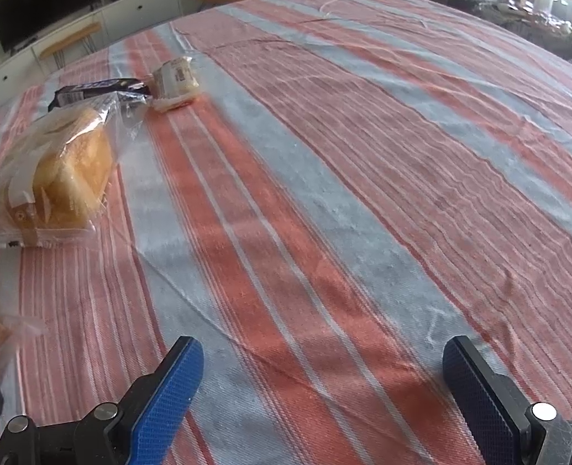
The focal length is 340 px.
Input: quick check: pixel (503, 421) or pixel (428, 199) closer to cam?
Output: Pixel (503, 421)
Input: How long would a straight line from pixel (200, 178) to pixel (571, 224) be, in centimeters? Roughly is fine.
Output: About 21 centimetres
Input: Pixel (90, 40) vs the loaf: is the first one nearer the camera? Yes or no?
Output: No
